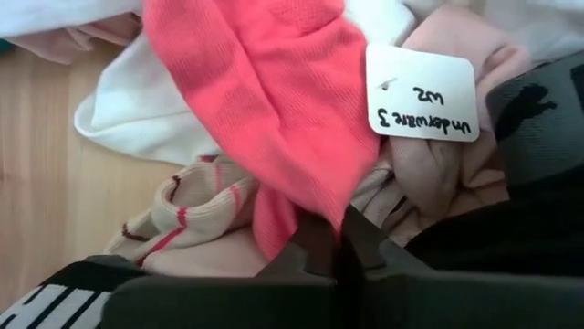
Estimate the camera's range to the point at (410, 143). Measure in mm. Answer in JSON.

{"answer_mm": 109}

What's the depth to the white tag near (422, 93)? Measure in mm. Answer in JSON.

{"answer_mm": 112}

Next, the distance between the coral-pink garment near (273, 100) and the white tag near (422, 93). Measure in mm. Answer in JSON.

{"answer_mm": 57}

